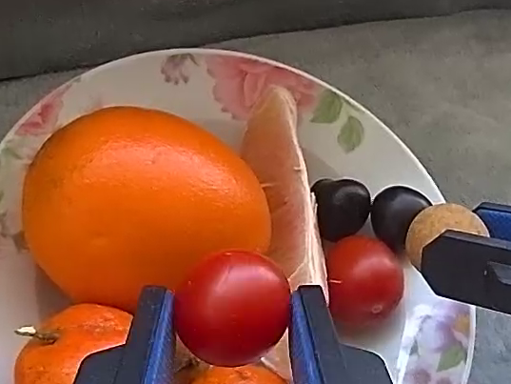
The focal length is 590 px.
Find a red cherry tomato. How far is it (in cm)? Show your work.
Location: (230, 307)
Edge pixels: (173, 309), (290, 309)
Apparent size = 290 - 173 = 117 px
Physical size ≈ 2.4 cm
Depth = focal length · physical size / apparent size = 590 · 2.4 / 117 = 12.1 cm
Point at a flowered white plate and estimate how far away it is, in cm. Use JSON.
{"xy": [421, 348], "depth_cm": 19.7}
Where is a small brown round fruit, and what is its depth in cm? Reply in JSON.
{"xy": [441, 222], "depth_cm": 16.2}
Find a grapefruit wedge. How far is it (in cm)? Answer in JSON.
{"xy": [287, 168], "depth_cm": 20.4}
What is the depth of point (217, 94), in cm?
23.2
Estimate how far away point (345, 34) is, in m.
0.309
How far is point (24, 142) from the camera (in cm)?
19.0
